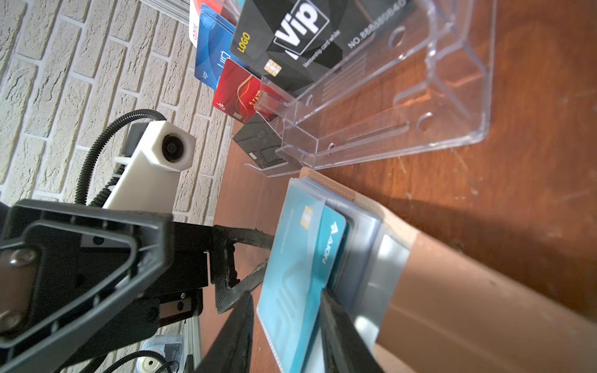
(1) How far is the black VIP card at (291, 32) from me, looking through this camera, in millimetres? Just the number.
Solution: 102
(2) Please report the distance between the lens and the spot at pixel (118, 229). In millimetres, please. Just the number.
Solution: 83
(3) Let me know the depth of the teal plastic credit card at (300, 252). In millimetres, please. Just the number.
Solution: 116
